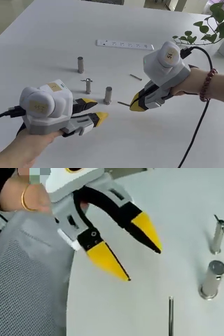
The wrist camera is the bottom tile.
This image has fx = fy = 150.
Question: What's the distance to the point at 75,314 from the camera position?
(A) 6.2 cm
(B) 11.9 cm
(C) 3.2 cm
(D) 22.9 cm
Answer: (D)

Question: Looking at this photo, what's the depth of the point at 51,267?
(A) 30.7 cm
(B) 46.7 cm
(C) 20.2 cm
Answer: (A)

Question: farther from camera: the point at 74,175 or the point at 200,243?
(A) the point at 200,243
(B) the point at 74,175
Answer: (A)

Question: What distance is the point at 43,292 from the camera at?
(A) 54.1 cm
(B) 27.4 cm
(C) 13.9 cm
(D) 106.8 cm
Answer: (B)

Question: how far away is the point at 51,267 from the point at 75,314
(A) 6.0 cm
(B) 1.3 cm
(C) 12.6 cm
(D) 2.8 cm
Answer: (C)

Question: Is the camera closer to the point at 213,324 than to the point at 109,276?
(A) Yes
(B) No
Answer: (A)

